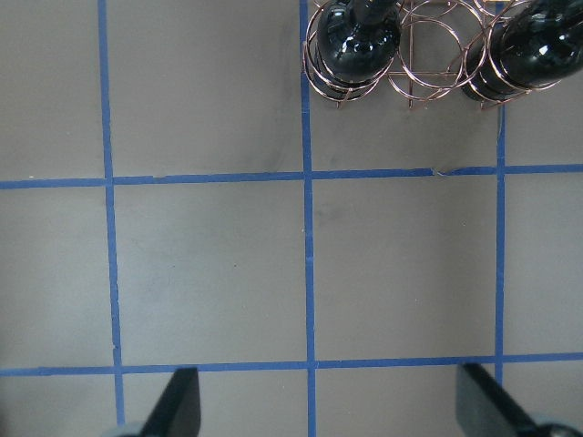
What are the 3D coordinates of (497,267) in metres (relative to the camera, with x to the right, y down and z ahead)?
(0.252, 0.065, 0.527)

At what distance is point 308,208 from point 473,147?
0.708ft

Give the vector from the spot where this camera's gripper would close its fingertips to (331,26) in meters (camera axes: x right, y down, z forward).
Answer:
(0.017, -0.214, 0.182)

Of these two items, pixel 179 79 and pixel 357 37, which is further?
pixel 179 79

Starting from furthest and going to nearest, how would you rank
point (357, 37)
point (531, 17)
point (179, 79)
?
point (179, 79) → point (531, 17) → point (357, 37)

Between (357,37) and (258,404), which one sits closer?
(357,37)

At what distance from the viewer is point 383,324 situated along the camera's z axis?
0.531 metres

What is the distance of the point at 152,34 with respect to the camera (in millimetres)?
506

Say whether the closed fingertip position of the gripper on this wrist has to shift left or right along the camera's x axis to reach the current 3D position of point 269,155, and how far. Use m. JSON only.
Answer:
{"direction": "left", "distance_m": 0.045}

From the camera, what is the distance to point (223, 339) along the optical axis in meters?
0.532

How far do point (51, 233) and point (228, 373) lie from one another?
0.282m

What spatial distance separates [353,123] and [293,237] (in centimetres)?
15.8

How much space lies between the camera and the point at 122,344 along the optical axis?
53.2 cm

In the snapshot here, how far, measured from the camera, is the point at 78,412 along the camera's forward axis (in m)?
0.538

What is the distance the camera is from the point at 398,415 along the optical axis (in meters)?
0.539

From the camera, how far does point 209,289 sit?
0.528 m

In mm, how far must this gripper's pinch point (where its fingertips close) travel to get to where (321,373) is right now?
402

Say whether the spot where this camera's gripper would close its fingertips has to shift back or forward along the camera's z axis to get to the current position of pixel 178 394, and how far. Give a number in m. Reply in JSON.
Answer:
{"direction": "back", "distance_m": 0.036}

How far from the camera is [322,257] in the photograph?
20.67 inches

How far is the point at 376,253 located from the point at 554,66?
0.271 m

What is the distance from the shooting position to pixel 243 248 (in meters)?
0.524

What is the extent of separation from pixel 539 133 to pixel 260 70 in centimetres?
34.9

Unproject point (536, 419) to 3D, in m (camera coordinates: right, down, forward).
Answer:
(0.310, 0.263, 0.540)

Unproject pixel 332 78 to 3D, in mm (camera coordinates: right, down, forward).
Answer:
(34, -135, 414)

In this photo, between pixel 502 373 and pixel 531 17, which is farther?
pixel 502 373

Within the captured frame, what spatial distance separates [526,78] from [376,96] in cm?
17.4

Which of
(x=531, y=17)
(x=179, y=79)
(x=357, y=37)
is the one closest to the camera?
(x=357, y=37)
